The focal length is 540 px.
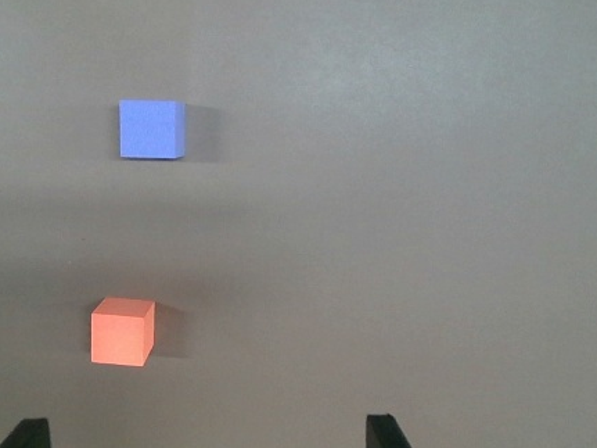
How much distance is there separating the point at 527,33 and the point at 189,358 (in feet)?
1.776

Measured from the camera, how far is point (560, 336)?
0.674 meters

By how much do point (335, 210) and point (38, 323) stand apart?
40.2 centimetres

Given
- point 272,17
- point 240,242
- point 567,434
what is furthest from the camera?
point 567,434

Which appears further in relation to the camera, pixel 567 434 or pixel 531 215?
pixel 567 434

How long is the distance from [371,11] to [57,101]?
372mm

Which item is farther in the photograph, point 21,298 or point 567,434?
point 567,434

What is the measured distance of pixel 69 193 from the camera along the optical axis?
62.3cm

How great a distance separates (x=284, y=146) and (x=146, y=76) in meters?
0.178

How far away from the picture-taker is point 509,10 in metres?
0.602

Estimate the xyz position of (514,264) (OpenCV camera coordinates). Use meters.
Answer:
(0.252, 0.047, 0.655)

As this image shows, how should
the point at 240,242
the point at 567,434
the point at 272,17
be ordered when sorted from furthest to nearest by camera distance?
the point at 567,434
the point at 240,242
the point at 272,17

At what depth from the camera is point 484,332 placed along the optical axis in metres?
0.670

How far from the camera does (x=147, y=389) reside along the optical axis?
0.673 m

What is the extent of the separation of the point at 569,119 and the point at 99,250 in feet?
1.852

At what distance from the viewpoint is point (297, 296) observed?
2.150ft

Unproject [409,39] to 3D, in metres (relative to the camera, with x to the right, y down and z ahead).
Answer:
(0.120, -0.202, 0.604)

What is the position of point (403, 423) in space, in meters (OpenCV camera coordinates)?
(0.132, 0.253, 0.691)

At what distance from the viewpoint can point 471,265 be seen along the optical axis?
2.147 ft

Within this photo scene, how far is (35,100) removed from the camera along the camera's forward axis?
0.601 m

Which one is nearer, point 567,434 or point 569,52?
point 569,52

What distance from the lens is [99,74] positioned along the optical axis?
599 mm

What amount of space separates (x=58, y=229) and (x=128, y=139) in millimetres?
171
